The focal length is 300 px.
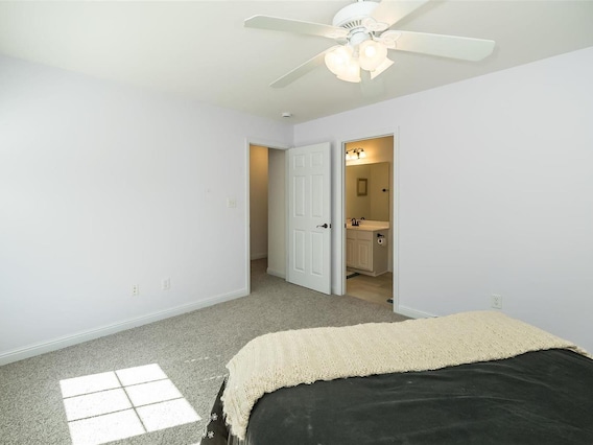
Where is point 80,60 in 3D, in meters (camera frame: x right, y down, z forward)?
(-1.72, -1.29, 2.29)

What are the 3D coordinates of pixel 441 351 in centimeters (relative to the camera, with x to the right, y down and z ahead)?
(62, 56, 132)

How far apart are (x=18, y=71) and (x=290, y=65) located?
7.02 ft

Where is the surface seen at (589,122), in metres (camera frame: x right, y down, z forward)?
(2.17, -0.74, 2.31)

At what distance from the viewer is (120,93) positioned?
277cm

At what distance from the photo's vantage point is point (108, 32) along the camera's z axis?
1.94 meters

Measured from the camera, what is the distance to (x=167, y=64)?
2399mm

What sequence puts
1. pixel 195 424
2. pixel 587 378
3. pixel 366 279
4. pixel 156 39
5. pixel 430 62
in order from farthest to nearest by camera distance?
pixel 366 279
pixel 430 62
pixel 156 39
pixel 195 424
pixel 587 378

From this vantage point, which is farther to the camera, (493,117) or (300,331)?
(493,117)

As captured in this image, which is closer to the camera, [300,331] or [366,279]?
[300,331]

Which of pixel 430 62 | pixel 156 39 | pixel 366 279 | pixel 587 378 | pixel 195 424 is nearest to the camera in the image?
pixel 587 378

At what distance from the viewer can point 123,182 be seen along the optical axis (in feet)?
9.23

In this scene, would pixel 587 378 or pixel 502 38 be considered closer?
pixel 587 378

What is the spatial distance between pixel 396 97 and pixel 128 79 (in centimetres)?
272

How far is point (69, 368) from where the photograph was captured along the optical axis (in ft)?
7.14

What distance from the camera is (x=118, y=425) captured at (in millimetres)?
1632

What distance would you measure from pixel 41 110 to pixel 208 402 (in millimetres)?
2608

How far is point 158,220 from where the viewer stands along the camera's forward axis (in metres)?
3.07

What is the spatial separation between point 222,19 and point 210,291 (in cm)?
277

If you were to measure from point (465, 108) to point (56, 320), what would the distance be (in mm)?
4127

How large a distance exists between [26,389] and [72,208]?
4.54 ft

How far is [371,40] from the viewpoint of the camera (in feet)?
4.91

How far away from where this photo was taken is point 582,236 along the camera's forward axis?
2.36 metres
